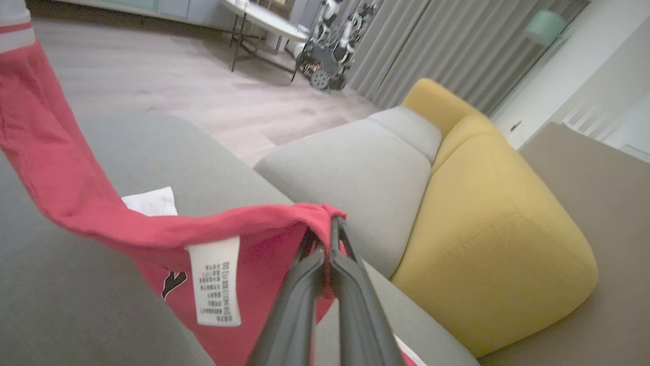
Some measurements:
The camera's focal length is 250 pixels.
Which is the more faraway one, pixel (267, 23) or pixel (250, 133)?
Answer: Pixel (267, 23).
depth of pixel (385, 179)
Answer: Approximately 1.04 metres.
Which of these is closer to the viewer: pixel (374, 122) or pixel (103, 339)?
Answer: Pixel (103, 339).
Would you say pixel (586, 72) or pixel (121, 285) is farther from the camera?
Answer: Pixel (586, 72).
Find the distance between pixel (121, 285) and pixel (385, 179).
Answer: Approximately 0.91 metres.
